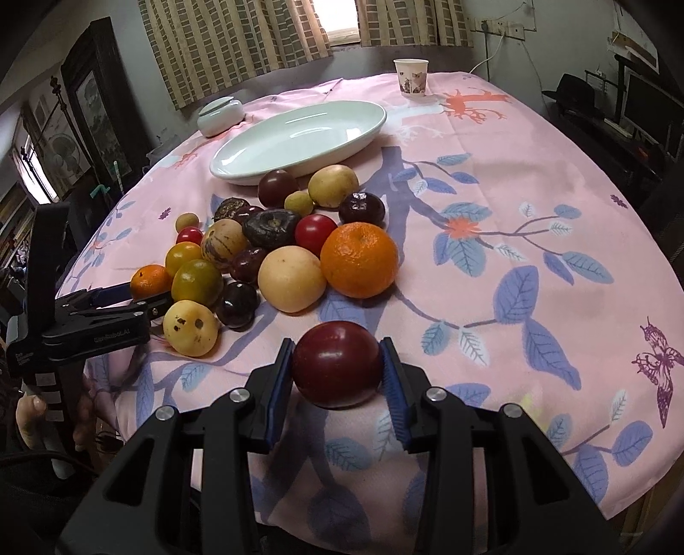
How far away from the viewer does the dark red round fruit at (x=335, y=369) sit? About 9.3 centimetres.
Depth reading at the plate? About 37.8 centimetres.
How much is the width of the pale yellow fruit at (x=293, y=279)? About 4.1 centimetres.
